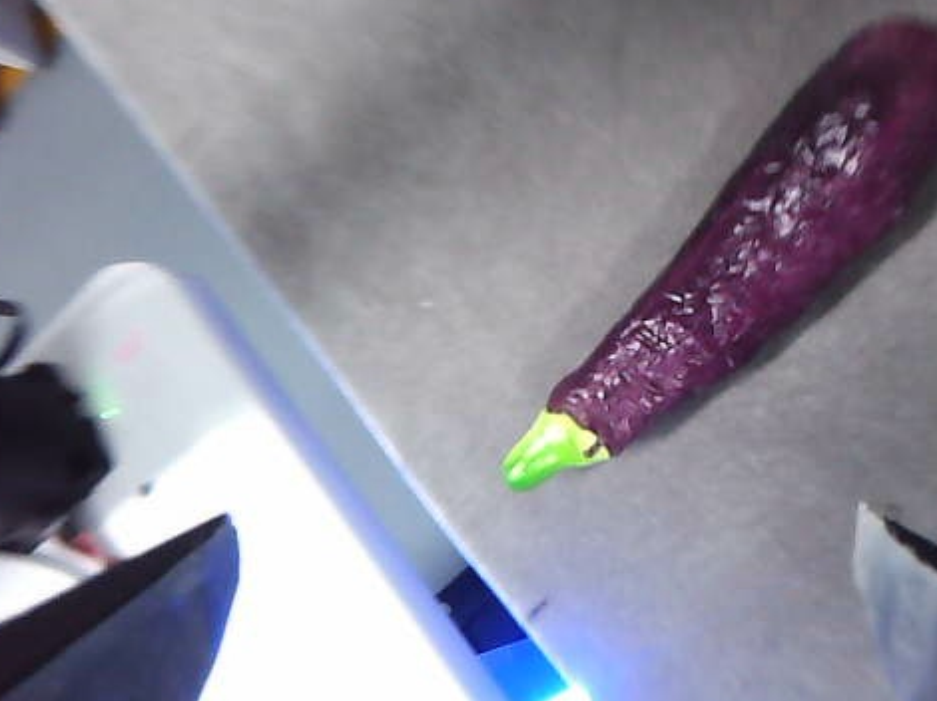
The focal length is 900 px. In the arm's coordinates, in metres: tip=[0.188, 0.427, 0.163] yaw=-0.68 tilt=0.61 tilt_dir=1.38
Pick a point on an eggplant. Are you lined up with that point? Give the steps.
Eggplant: pixel (766, 237)
Spot straight below the gripper: (706, 524)
Error right in the image ≈ 0.022 m
Error up in the image ≈ 0.077 m
Image right, in the arm's axes = (cos(yaw), sin(yaw)) = (cos(-0.68), sin(-0.68)) = (0.778, -0.629)
Image up, in the arm's axes = (-sin(yaw), cos(yaw)) = (0.629, 0.778)
Move = error right × image right + error up × image up = 0.022 × (0.778, -0.629) + 0.077 × (0.629, 0.778) = (0.066, 0.046) m
Target = tip + move = (0.188, 0.427) + (0.066, 0.046) = (0.254, 0.473) m
Length of the move = √(0.066² + 0.046²) = 0.080 m
Lined up (within 0.02 m)? 0.080 ≥ 0.02, so no
